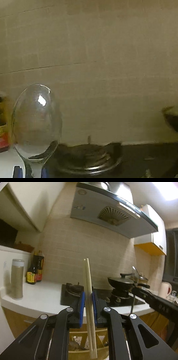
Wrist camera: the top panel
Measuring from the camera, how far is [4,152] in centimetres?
76.5

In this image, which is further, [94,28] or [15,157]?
[94,28]

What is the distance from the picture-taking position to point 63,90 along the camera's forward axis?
90.2cm

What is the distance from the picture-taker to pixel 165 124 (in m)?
0.877

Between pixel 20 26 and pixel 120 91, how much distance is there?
1.824ft

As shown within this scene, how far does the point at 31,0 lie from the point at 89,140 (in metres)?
0.727

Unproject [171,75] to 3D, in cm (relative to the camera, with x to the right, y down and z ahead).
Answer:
(38.7, -7.4, 87.5)

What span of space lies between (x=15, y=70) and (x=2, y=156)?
1.353ft

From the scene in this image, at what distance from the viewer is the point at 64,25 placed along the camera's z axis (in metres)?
0.899

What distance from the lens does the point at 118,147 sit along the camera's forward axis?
2.054 ft

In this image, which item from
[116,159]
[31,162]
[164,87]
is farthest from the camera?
[164,87]

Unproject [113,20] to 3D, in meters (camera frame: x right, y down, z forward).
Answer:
(0.124, -0.315, 0.886)

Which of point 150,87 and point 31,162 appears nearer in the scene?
point 31,162

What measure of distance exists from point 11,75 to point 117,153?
61.4 centimetres

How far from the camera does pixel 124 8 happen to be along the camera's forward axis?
34.76 inches

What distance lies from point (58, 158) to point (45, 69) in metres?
0.429

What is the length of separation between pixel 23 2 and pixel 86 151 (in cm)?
76.2

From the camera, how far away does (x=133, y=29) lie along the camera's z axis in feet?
2.893

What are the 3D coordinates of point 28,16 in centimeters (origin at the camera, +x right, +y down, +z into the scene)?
(-27.2, -36.5, 90.6)

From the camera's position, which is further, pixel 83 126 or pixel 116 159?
pixel 83 126

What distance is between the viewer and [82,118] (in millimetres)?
899

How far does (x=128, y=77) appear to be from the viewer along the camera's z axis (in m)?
0.887

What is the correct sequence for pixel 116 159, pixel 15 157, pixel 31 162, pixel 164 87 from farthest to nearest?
pixel 164 87 → pixel 15 157 → pixel 116 159 → pixel 31 162
